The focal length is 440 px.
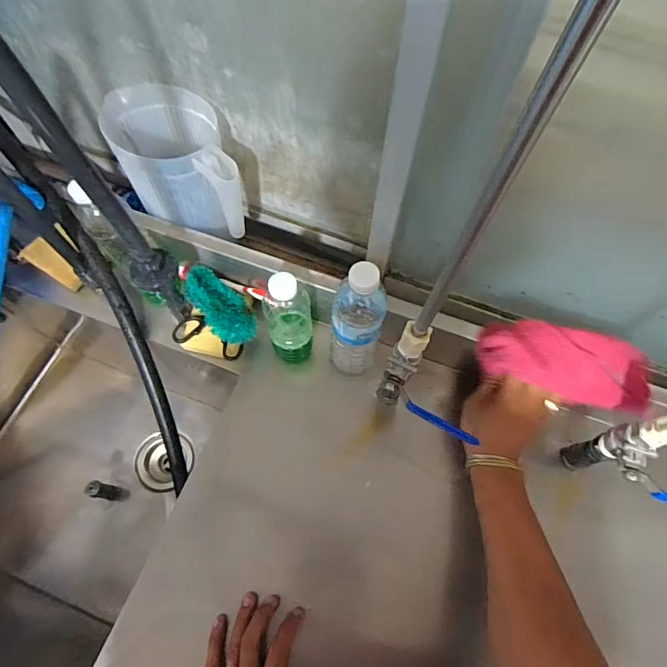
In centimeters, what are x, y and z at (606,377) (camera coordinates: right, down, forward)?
(30.0, 4.9, 48.5)

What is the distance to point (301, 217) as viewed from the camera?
680mm

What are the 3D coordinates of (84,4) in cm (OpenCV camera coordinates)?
(-27.9, -36.9, 49.4)

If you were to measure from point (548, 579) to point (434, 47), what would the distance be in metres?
0.48

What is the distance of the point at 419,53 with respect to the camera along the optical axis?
0.35m

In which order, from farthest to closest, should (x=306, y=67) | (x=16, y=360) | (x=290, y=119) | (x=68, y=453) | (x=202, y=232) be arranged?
(x=68, y=453) → (x=16, y=360) → (x=202, y=232) → (x=290, y=119) → (x=306, y=67)

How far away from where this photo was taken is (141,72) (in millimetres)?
551

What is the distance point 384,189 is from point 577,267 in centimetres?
24.1

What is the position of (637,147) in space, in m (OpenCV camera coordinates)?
(0.375, -0.230, 0.543)

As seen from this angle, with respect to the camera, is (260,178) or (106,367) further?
(106,367)

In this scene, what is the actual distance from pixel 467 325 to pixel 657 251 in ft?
0.66

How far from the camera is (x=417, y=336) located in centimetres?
41.6

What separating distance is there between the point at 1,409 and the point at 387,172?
0.90 metres

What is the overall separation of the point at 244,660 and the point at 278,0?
654 mm

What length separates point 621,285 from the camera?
0.49 m

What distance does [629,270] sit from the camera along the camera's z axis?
1.562 feet

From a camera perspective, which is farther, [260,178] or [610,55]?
[260,178]

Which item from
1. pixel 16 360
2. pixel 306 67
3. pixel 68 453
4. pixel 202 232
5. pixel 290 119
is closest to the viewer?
pixel 306 67

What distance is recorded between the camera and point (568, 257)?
0.51 metres

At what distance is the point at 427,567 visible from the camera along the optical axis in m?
0.68

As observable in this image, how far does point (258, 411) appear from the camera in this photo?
0.64 meters

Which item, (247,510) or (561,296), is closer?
(561,296)

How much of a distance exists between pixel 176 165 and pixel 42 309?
572mm
